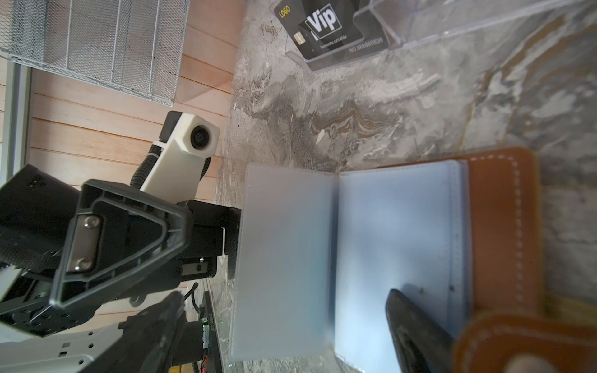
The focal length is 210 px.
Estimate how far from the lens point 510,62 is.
7.5 centimetres.
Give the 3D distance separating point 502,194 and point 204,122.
19.4 centimetres.
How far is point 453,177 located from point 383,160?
4.0 centimetres.
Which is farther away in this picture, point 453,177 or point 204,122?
Point 204,122.
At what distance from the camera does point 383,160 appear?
11.7 centimetres.
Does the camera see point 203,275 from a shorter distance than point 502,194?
No.
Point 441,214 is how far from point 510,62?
5.7 centimetres.
